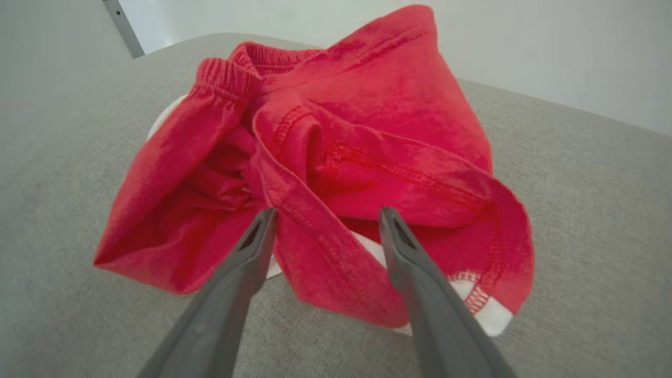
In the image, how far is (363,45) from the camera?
0.449 feet

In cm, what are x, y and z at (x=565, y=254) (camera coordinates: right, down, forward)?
(12.2, 2.6, 13.3)

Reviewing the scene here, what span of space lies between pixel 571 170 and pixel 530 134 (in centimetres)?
4.7

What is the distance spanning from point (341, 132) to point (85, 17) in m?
1.143

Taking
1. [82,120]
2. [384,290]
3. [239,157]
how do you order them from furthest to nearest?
[82,120] > [239,157] > [384,290]

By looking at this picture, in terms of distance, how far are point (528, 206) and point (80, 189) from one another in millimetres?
330

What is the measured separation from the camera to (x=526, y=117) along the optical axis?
22.7cm

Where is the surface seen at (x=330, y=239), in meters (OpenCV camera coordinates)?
(-0.003, 0.013, 0.105)

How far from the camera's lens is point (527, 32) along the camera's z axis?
0.364 metres

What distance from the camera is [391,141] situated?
0.123 metres

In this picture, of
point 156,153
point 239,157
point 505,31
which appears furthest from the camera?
point 505,31

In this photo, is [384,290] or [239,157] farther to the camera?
[239,157]

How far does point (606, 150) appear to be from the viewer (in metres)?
0.192

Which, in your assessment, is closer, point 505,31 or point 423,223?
point 423,223

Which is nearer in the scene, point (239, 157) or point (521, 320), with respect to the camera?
point (521, 320)

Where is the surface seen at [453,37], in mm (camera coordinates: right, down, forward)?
(195, -284, 423)

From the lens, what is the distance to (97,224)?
17.6cm

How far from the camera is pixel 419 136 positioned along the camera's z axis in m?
0.130

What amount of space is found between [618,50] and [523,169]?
335mm

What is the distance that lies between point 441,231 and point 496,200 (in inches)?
1.20

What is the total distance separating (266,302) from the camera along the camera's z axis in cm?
13.0

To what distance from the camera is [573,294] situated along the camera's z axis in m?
0.120

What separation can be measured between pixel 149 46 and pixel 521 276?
4.688 ft
